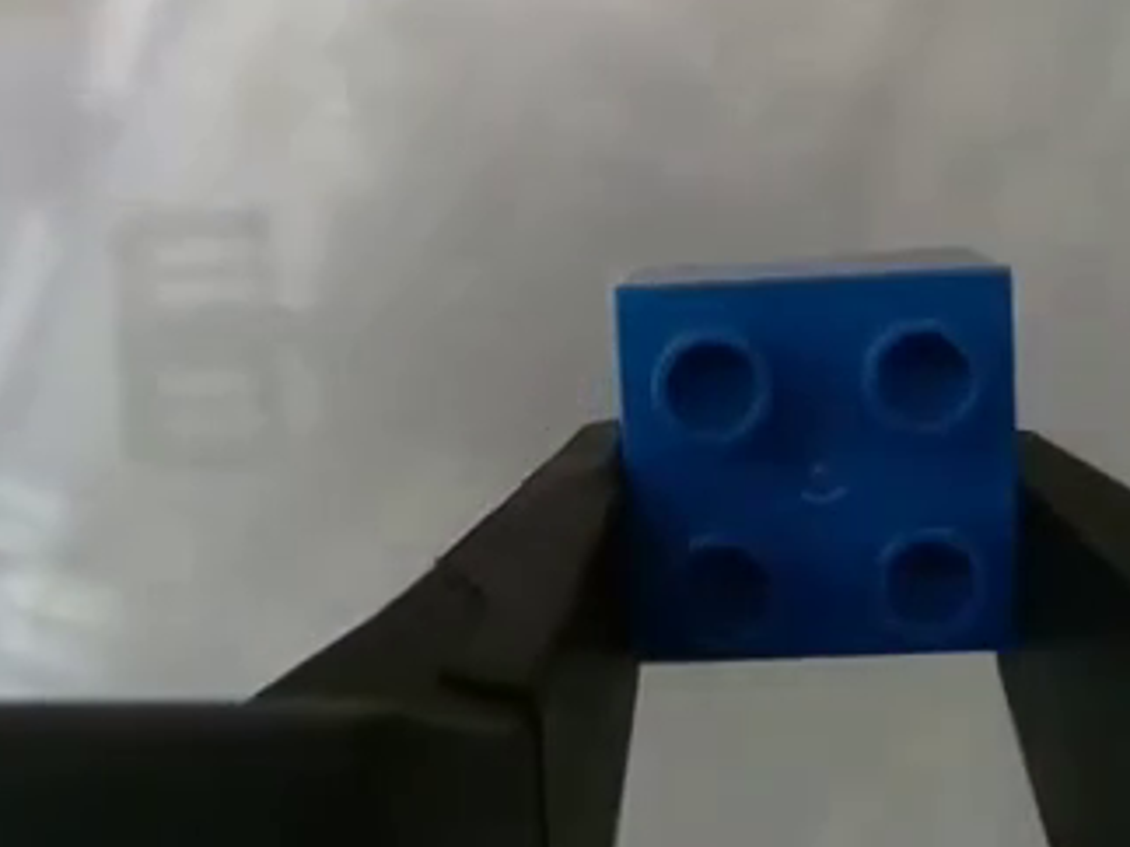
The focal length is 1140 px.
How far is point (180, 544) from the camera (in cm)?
14.7
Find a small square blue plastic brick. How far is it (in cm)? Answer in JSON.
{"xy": [820, 414], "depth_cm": 8.6}
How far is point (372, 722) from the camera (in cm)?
4.2
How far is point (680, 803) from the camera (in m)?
0.167
